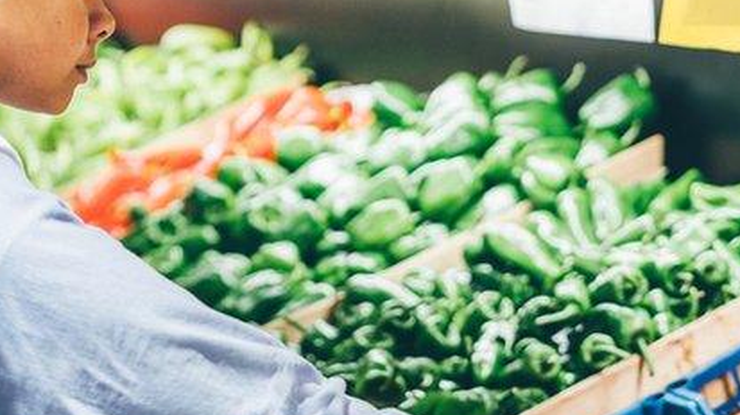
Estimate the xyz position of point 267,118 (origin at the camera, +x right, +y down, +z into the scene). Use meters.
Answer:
(-0.29, -0.25, 4.63)

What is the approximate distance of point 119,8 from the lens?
233 inches

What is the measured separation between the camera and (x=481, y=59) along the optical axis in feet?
14.0

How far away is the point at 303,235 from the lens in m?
3.73

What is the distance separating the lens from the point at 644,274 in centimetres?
302

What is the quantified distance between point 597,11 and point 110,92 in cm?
262

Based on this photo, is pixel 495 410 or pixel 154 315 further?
pixel 495 410

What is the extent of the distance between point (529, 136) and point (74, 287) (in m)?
2.39

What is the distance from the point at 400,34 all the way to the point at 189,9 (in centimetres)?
126

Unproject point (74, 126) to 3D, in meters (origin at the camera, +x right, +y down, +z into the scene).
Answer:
(-0.92, -0.25, 5.09)

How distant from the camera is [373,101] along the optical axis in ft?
14.4

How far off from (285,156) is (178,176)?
0.33 m

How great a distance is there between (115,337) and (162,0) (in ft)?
14.2

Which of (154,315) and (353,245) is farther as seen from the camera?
(353,245)

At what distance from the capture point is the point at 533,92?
12.8ft

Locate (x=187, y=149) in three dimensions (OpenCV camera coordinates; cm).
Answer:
(-52, -17, 468)

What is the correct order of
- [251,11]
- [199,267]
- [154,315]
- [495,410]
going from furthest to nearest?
[251,11], [199,267], [495,410], [154,315]

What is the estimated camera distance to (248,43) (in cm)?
512

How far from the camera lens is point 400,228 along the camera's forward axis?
3.65 meters

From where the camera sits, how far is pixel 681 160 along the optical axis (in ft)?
12.0

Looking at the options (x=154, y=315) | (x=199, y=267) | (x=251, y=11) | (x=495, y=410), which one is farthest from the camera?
(x=251, y=11)

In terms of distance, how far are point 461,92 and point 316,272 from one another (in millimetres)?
772

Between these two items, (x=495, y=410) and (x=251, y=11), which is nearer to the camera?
(x=495, y=410)
